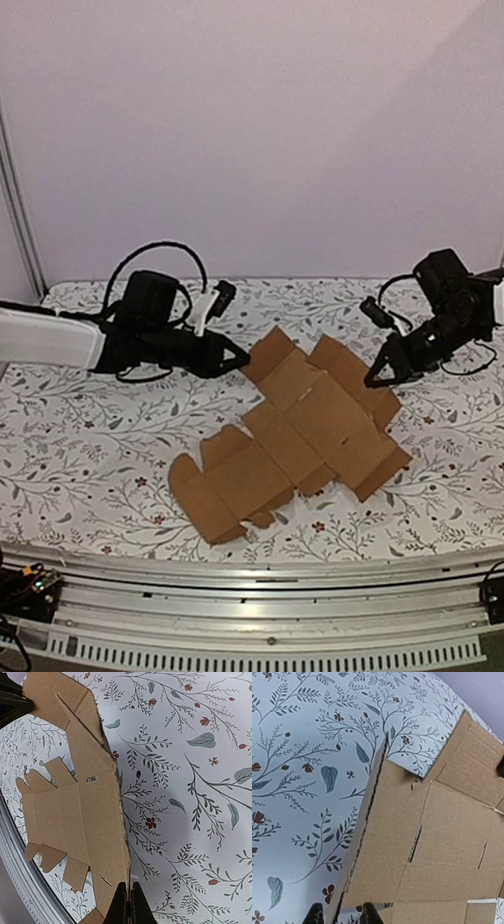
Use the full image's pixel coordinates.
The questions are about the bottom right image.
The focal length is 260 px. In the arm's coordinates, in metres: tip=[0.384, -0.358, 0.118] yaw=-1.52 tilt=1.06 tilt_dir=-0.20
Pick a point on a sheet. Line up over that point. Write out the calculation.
Sheet: at (442, 847)
Where the gripper would land: (284, 920)
Error right in the picture ≈ 0.111 m
Error up in the picture ≈ 0.056 m
Picture right, in the arm's axes = (cos(yaw), sin(yaw)) = (cos(-1.52), sin(-1.52)) = (0.051, -0.999)
Picture up, in the arm's axes = (-sin(yaw), cos(yaw)) = (0.999, 0.051)
Move = error right · picture right + error up · picture up = 0.111 · (0.051, -0.999) + 0.056 · (0.999, 0.051) = (0.062, -0.108) m
Goal = tip + move = (0.384, -0.358) + (0.062, -0.108) = (0.446, -0.466) m
Length of the move = √(0.062² + (-0.108)²) = 0.125 m
Already lined up (within 0.02 m)? 0.125 ≥ 0.02, so no
